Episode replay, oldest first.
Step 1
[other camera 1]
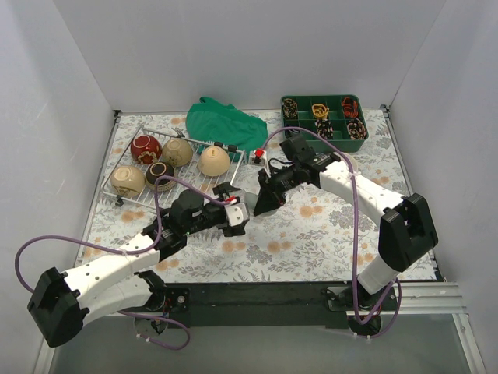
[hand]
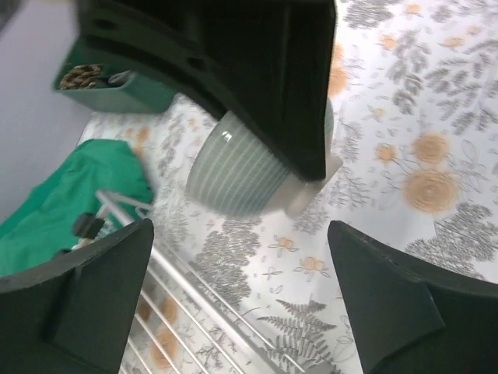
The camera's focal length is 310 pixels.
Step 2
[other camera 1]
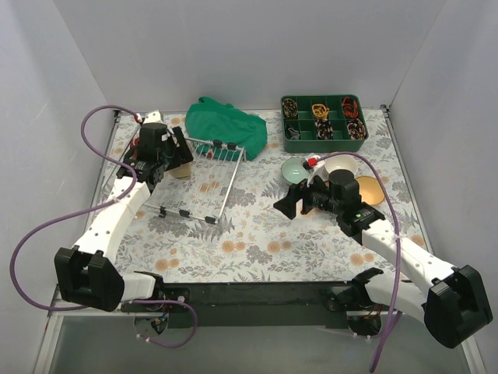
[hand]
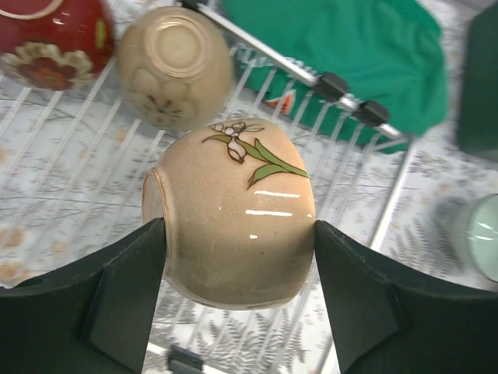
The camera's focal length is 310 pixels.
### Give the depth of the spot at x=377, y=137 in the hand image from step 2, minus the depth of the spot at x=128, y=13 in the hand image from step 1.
260mm.

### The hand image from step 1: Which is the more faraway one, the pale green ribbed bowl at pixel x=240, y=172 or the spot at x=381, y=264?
The pale green ribbed bowl at pixel x=240, y=172.

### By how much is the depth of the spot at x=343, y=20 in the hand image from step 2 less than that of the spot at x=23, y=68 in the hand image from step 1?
206mm.

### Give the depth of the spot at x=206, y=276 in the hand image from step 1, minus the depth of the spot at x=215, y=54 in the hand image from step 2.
99mm.

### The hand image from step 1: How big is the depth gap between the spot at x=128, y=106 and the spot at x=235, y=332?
Approx. 277mm.

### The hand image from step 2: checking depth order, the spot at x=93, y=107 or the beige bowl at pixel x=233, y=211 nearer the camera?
The beige bowl at pixel x=233, y=211.

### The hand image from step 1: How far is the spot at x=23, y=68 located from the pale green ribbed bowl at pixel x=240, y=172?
Approx. 577mm.

